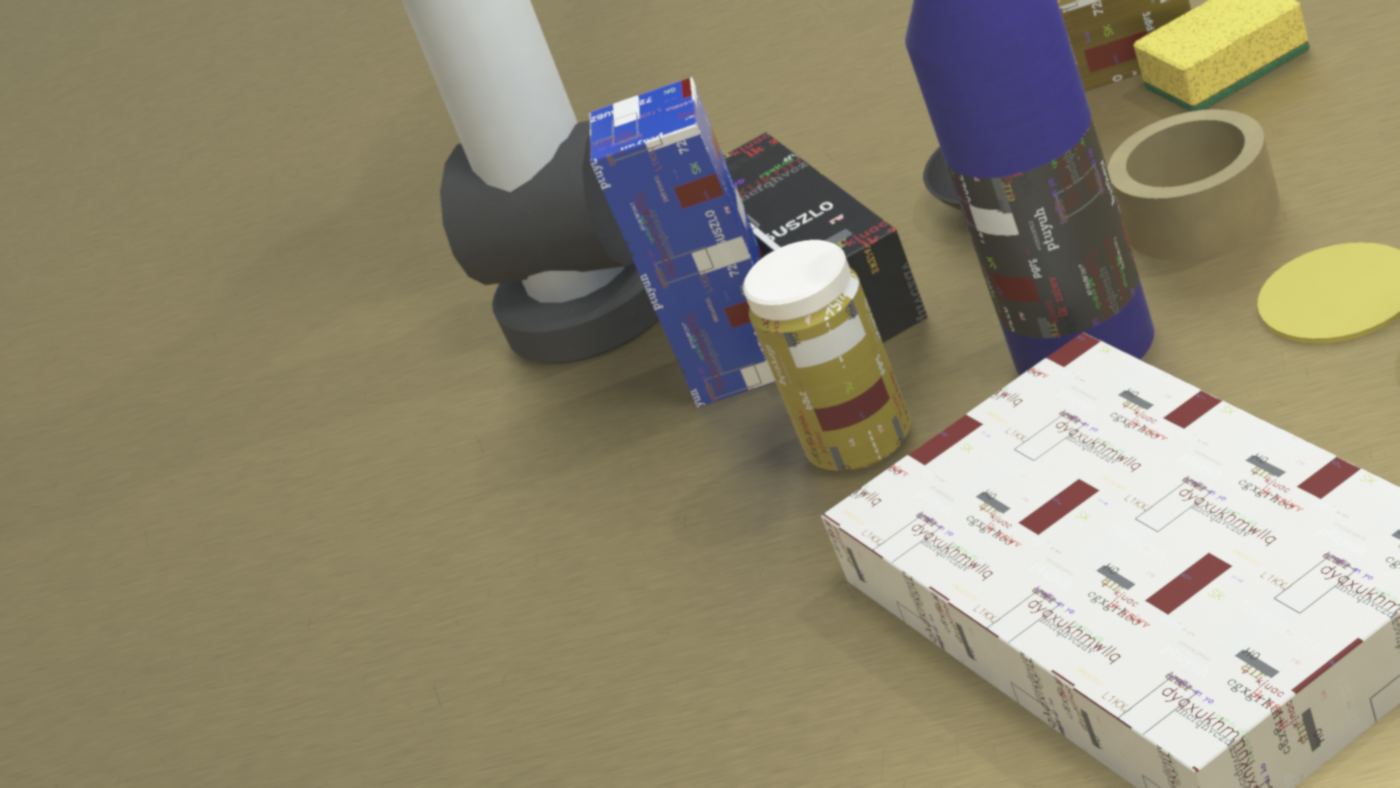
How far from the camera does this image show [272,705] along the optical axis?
143.9 centimetres

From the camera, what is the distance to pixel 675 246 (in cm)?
147.1

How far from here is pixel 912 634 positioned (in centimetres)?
128.5

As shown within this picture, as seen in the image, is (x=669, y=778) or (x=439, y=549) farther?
(x=439, y=549)

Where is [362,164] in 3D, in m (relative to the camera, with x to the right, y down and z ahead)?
(-0.291, -0.198, 2.028)

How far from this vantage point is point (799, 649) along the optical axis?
1.308 metres

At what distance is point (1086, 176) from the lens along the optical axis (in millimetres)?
1344

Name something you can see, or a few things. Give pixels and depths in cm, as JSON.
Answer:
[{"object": "sponge", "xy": [1220, 49], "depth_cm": 160.2}]

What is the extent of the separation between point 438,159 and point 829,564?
29.54 inches

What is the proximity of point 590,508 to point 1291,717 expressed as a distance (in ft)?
1.758

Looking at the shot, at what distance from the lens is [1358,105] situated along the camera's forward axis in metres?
1.555

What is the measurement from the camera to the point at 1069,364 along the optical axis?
4.416ft

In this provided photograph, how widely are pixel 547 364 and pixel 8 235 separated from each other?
2.484 ft

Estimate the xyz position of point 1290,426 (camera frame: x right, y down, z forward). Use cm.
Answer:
(33.0, 1.8, 131.5)

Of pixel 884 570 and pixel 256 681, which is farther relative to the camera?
pixel 256 681

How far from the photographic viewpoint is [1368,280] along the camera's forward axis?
1.391m

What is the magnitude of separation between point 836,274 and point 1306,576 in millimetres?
345

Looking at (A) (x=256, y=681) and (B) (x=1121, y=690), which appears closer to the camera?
(B) (x=1121, y=690)
